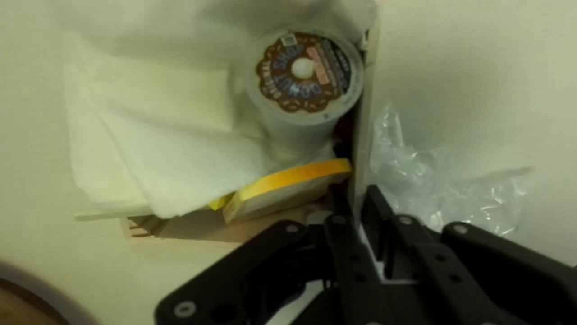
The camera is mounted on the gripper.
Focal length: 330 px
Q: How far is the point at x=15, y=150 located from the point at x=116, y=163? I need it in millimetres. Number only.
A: 162
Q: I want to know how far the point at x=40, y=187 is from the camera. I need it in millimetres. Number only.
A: 251
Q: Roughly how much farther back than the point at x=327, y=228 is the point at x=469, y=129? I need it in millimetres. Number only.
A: 81
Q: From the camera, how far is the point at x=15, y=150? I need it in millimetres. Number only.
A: 239
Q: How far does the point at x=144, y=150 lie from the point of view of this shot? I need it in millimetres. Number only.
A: 130
